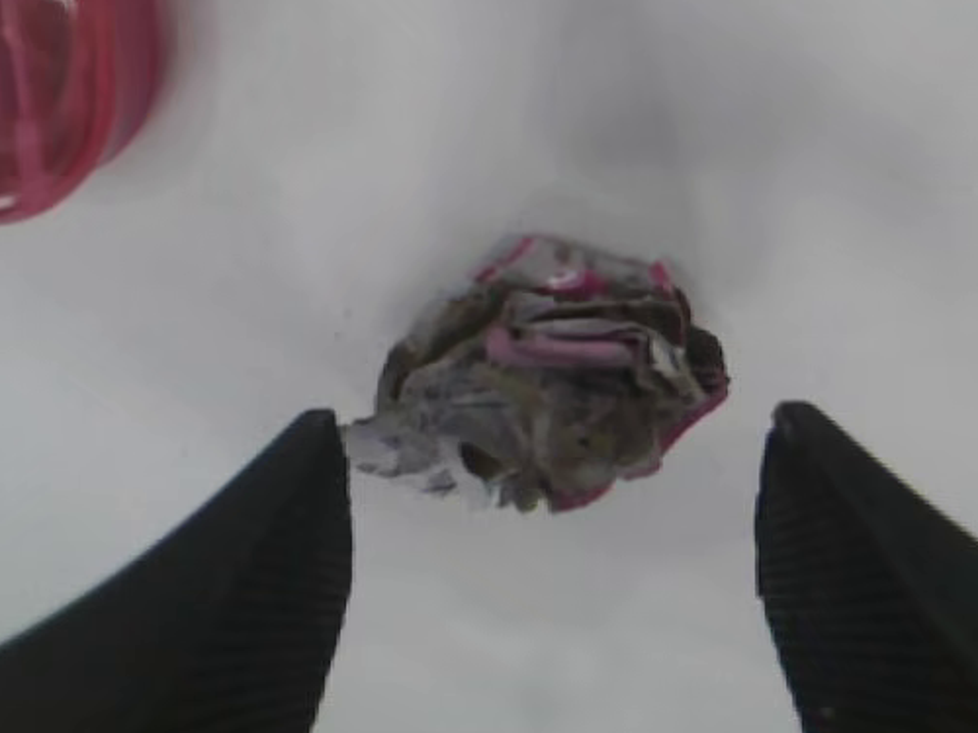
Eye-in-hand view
the paper wad real width	1.9in
viewer distance to the paper wad	4.9in
